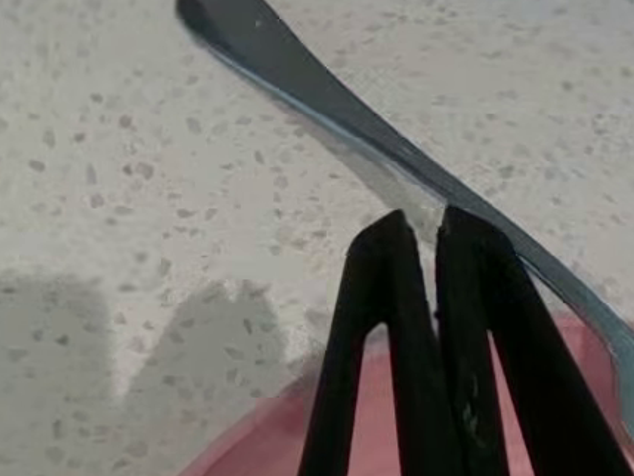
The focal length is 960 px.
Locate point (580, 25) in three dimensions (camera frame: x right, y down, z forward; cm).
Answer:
(7.1, -5.7, 25.6)

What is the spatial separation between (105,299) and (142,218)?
0.067 ft

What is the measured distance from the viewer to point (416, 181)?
0.744ft

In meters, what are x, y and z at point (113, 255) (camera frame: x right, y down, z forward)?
(-0.043, 0.004, 0.207)

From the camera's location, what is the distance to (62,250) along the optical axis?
0.673ft

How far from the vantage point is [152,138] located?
0.220 meters

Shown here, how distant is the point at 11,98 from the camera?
8.60 inches

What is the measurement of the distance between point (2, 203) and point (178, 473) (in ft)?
0.228

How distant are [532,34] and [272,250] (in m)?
0.095

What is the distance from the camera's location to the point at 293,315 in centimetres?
20.8

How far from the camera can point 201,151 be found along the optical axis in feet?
0.725

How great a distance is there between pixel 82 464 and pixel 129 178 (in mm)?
64

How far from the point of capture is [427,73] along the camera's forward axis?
241mm

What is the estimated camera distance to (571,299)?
0.219 m

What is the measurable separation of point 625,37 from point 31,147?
15.6cm

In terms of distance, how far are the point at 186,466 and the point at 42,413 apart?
30 mm

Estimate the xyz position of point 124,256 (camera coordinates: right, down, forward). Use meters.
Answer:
(-0.041, 0.004, 0.207)

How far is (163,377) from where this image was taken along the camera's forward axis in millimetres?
197
